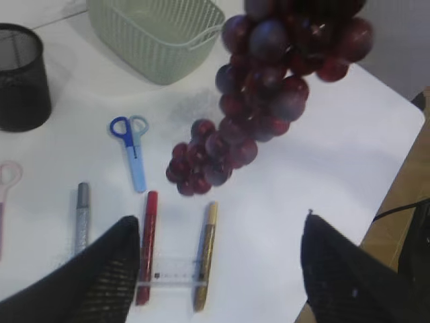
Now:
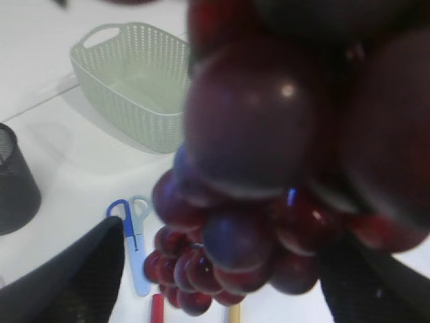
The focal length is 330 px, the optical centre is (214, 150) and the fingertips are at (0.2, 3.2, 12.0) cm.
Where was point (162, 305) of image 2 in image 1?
[156, 199]
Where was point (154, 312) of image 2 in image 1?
[149, 205]
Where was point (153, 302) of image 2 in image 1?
[148, 197]
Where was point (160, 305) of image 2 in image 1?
[155, 199]
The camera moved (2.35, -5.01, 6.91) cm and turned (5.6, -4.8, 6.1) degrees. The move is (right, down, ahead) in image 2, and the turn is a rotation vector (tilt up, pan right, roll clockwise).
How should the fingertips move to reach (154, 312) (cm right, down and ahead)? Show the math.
In image 1: (149, 205)
Lens distortion: small
Corrected for the turn = (149, 205) rotated by (-5.6, 4.8, -6.1) degrees = (184, 243)
Parallax in y = 243 - 312 = -69 px
Pixels from centre = 243 - 150 = 93 px
Depth = (focal length * move down - pixels from centre * move ahead) / parallax = (330 * (-5.01) - 93 * 6.91) / (-69) = (-1653.3 - 642.63) / (-69) = -2295.93 / (-69) = 33.3 cm
Right of the camera ≈ -6.0 cm
Down from the camera ≈ 16.1 cm
From the fingertips = (right, down, depth) - fingertips = (-6.0, 16.1, 33.3) - (0.2, 3.2, 12.0) = (-6.2, 12.9, 21.3) cm
Between the fingers? no
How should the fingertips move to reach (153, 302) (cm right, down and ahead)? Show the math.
In image 1: (148, 197)
Lens distortion: small
Corrected for the turn = (148, 197) rotated by (-5.6, 4.8, -6.1) degrees = (182, 235)
Parallax in y = 235 - 302 = -67 px
Pixels from centre = 235 - 150 = 85 px
Depth = (focal length * move down - pixels from centre * move ahead) / parallax = (330 * (-5.01) - 85 * 6.91) / (-67) = (-1653.3 - 587.35) / (-67) = -2240.65 / (-67) = 33.4 cm
Right of the camera ≈ -6.2 cm
Down from the camera ≈ 15.2 cm
From the fingertips = (right, down, depth) - fingertips = (-6.2, 15.2, 33.4) - (0.2, 3.2, 12.0) = (-6.4, 12.0, 21.4) cm
Between the fingers? no
